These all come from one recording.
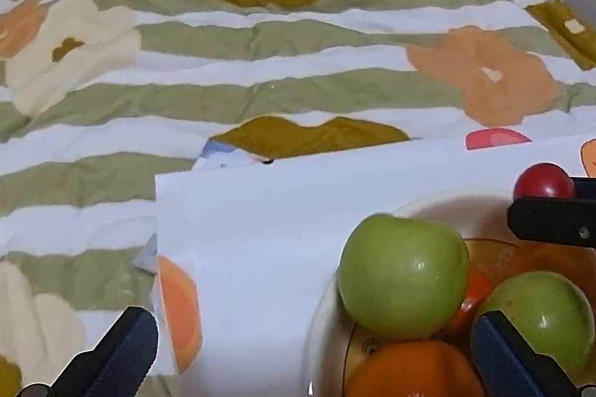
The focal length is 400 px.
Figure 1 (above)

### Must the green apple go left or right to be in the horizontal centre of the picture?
Left

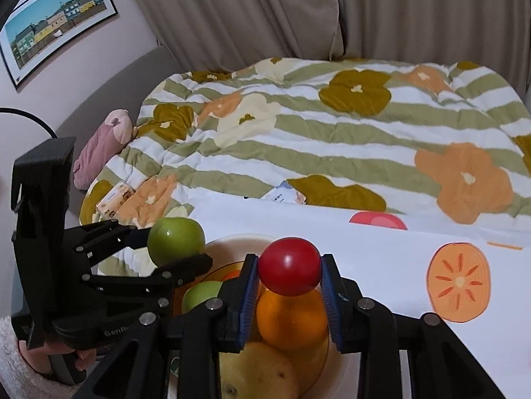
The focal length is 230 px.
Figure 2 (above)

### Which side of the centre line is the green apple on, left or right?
Left

